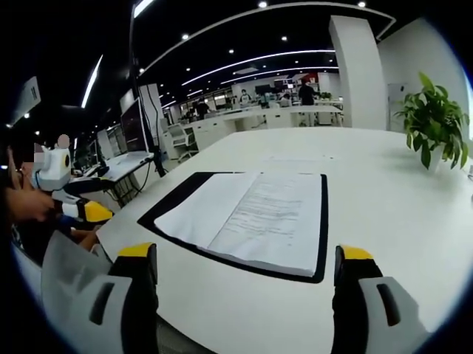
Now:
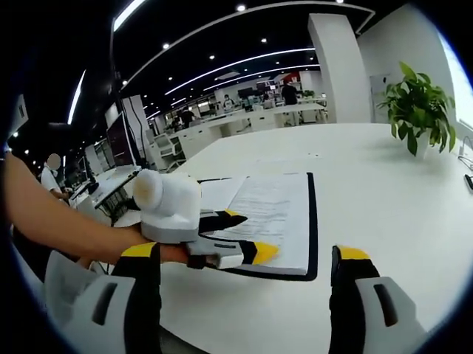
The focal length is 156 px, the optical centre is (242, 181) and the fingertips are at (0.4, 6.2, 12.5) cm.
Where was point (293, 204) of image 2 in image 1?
[305, 204]
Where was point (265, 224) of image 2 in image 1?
[276, 222]
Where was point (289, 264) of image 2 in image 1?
[297, 265]
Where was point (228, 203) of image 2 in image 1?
[239, 197]
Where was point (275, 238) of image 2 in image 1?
[285, 237]
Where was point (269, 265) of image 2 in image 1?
[277, 264]
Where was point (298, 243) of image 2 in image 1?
[308, 243]
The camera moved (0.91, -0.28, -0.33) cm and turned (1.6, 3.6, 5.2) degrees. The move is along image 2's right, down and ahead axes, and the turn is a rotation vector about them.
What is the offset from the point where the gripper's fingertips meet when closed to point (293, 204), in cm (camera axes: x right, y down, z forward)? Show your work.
Same point in image 1: (305, 204)
Lens distortion: small
Corrected for the turn = (305, 204) rotated by (-1.6, -3.6, -5.2) degrees = (296, 203)
Shift in x = 296 - 293 = 3 px, too small to triangulate
Depth by eye: about 31.5 cm
Right of the camera: about 10.7 cm
Down from the camera: about 4.9 cm
From the fingertips = (right, down, depth) - fingertips = (10.7, 4.9, 31.5) - (0.4, 6.2, 12.5) = (10.3, -1.3, 19.0) cm
Would closing now pinch that exact spot? no
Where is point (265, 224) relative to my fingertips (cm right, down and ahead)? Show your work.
Same point in image 1: (276, 222)
Lens distortion: small
Corrected for the turn = (276, 222) rotated by (-1.6, -3.6, -5.2) degrees = (270, 223)
Shift in x = 270 - 265 = 5 px, too small to triangulate
Depth by eye: about 28.6 cm
Right of the camera: about 4.3 cm
Down from the camera: about 8.2 cm
From the fingertips = (right, down, depth) - fingertips = (4.3, 8.2, 28.6) - (0.4, 6.2, 12.5) = (3.9, 2.0, 16.1) cm
Would closing now pinch that exact spot? no
